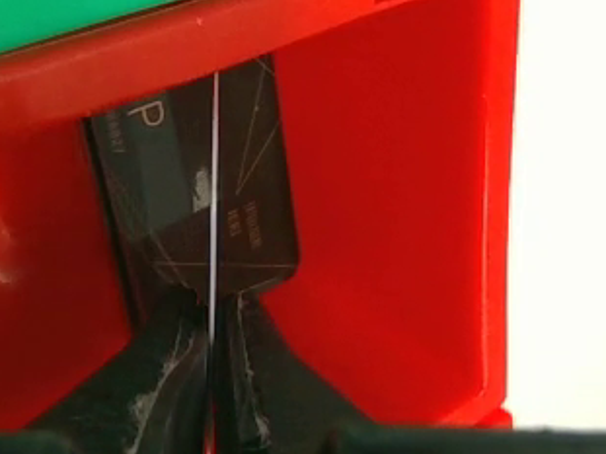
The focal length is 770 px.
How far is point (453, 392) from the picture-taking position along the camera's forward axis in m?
0.192

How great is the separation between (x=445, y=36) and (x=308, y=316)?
10.1 centimetres

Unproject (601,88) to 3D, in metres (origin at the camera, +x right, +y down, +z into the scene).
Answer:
(0.121, -0.057, 0.325)

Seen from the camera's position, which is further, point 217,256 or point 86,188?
point 217,256

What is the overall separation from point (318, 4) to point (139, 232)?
99mm

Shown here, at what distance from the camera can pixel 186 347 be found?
0.335 ft

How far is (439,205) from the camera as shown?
0.579 feet

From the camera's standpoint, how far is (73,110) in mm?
101

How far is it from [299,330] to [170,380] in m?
0.135

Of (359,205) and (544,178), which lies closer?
(359,205)

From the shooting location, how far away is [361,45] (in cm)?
17.5

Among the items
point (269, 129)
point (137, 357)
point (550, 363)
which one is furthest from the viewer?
point (550, 363)

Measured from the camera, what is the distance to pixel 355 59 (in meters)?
0.179

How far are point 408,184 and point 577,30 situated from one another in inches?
6.23

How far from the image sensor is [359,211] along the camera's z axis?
0.202 m

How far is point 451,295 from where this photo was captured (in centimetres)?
18.6

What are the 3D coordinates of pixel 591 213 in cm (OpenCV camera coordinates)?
(12.7, -0.6, 35.5)

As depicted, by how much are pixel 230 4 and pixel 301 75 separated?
0.088 m

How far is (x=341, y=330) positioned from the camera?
0.217 m

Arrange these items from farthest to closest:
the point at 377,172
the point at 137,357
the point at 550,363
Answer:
the point at 550,363
the point at 377,172
the point at 137,357

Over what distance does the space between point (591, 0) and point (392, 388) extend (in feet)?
0.608

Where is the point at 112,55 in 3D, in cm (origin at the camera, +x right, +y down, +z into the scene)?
(-2.6, -2.4, 10.2)
